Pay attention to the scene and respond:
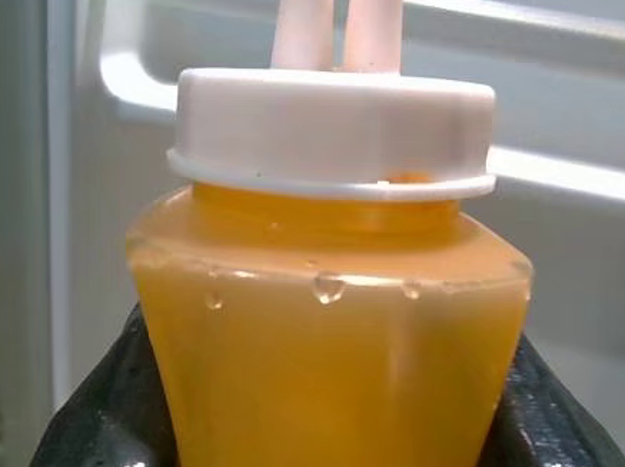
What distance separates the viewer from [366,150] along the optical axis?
59 millimetres

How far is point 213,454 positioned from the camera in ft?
0.19

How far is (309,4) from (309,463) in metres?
0.05

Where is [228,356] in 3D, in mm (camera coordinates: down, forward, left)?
(12, 54, 8)

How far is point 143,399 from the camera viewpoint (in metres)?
0.06

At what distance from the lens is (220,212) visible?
63 millimetres

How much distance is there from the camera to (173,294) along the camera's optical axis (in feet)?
0.18

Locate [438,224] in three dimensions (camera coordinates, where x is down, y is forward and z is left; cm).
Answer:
(-0.1, 6.5, -1.4)

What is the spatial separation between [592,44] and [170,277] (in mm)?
173

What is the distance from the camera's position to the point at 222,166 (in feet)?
0.20

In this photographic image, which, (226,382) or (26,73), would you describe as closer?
(226,382)

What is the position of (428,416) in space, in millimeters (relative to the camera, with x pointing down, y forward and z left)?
(18, 57, -11)

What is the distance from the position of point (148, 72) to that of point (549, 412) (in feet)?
0.61

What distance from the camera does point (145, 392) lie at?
0.194 ft

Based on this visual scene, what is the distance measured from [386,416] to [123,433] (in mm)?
26

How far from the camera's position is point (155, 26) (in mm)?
206

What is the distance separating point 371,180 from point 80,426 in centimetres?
3.9

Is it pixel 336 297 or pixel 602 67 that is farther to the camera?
pixel 602 67

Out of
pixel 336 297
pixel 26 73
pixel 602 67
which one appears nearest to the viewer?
pixel 336 297

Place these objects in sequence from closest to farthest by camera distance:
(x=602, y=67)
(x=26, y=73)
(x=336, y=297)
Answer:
(x=336, y=297)
(x=602, y=67)
(x=26, y=73)

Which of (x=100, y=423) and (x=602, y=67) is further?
(x=602, y=67)

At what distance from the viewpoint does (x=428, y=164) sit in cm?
6.2
